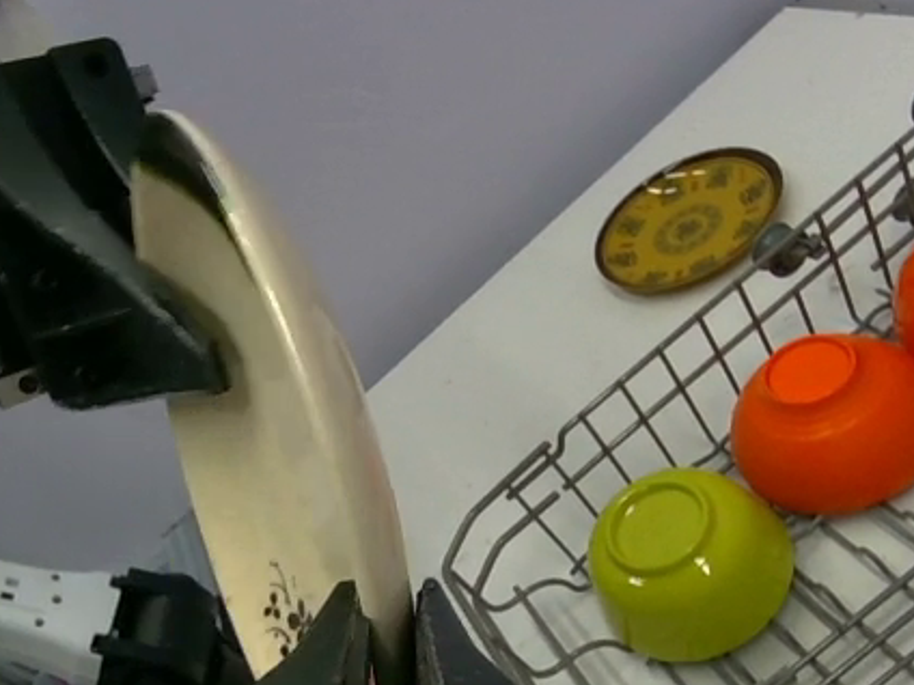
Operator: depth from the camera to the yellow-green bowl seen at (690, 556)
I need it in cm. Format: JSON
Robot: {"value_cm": 43.4}
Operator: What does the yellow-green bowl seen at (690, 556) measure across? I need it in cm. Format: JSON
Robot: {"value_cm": 10.3}
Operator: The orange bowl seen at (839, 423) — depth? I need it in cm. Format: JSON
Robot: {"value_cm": 43.2}
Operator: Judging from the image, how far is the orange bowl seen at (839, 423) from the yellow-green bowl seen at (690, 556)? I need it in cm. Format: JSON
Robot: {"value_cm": 10.3}
